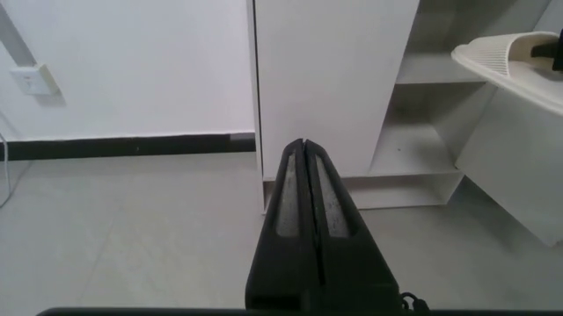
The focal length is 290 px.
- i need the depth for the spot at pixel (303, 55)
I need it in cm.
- 43.4 cm
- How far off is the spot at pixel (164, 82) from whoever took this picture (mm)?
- 688 mm
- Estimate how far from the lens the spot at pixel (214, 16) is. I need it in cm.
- 60.8 cm
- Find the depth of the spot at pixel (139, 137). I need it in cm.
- 76.6 cm
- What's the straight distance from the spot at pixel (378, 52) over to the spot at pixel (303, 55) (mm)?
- 116 mm
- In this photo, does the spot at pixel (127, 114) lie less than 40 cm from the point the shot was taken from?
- No
